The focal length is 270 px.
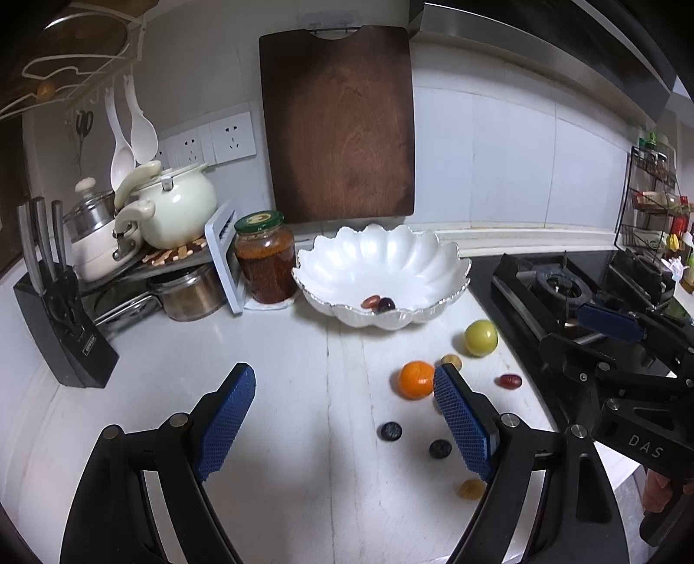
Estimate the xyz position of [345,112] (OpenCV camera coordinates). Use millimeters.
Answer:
(3, -320, 389)

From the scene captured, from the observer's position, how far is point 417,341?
0.36 metres

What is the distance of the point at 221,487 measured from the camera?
0.20m

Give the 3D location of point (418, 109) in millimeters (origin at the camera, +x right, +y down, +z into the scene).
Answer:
(144, -357, 410)

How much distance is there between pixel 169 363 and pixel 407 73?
641mm

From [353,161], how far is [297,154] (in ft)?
0.34

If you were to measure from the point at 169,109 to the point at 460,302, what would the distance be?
67.9cm

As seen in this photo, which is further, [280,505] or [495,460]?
[280,505]

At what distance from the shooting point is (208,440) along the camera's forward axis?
0.219ft

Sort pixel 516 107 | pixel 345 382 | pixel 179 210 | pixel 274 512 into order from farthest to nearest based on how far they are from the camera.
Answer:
pixel 516 107 → pixel 179 210 → pixel 345 382 → pixel 274 512

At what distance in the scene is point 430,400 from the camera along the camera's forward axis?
282mm

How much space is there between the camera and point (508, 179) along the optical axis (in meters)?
0.49

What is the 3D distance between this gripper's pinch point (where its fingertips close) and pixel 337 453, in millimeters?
169

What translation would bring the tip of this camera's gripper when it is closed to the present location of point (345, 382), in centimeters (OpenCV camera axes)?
(0.2, 7.3, 18.5)

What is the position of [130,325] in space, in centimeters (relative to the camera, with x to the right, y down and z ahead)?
(-46.3, 6.7, 44.0)

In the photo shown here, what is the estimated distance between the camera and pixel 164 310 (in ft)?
1.56

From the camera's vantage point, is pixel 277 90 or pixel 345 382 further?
pixel 277 90

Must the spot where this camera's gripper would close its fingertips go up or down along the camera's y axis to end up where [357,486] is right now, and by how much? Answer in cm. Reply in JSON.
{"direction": "down", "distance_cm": 14.9}

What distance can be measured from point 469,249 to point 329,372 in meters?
0.44

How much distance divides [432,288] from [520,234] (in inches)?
13.78

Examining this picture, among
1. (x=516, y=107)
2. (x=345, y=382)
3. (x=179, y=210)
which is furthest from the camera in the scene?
(x=516, y=107)

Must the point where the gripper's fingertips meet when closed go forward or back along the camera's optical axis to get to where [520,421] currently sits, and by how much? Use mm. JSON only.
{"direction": "back", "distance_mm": 62}

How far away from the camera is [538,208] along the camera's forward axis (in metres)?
0.53

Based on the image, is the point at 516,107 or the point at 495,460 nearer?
the point at 495,460

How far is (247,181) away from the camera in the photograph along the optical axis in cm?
47.6

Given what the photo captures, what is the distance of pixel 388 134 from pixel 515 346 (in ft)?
1.34

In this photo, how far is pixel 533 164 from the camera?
0.47 meters
